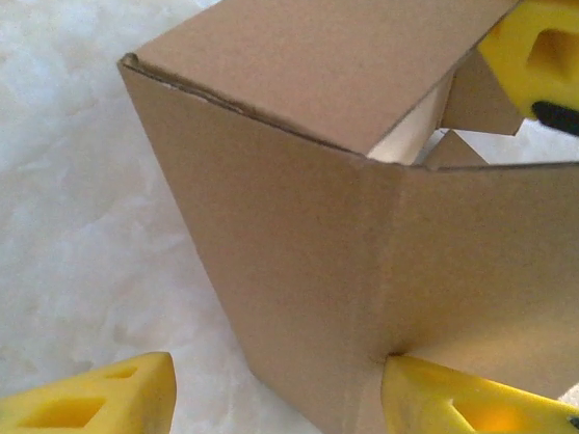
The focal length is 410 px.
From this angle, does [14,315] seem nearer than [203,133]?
No

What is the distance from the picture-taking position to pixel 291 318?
105 millimetres

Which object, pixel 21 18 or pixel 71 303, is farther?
pixel 21 18

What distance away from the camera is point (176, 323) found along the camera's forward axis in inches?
7.13

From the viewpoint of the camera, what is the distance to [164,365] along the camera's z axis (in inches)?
3.32

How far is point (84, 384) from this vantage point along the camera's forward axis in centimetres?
7.3

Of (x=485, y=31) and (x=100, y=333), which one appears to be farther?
(x=100, y=333)

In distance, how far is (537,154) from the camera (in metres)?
0.311

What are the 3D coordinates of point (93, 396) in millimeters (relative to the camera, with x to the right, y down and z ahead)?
(-35, 32, 69)

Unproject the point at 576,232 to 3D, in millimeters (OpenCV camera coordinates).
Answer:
(47, 2, 67)

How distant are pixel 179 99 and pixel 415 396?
6.8cm

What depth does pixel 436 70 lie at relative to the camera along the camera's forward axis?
0.067 meters

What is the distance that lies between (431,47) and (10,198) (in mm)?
186

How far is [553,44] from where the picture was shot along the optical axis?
92 mm

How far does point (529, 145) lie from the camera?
31.3 centimetres

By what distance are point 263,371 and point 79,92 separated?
16.9cm

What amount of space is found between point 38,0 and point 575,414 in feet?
0.954

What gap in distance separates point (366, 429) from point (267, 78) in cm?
12.2

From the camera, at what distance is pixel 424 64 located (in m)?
0.068

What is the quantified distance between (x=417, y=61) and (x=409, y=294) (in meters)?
0.040

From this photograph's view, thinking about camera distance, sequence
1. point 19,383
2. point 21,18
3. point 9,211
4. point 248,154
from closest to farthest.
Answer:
point 248,154, point 19,383, point 9,211, point 21,18

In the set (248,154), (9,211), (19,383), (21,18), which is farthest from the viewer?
(21,18)

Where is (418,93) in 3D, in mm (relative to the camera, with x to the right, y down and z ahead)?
(19, -18, 62)
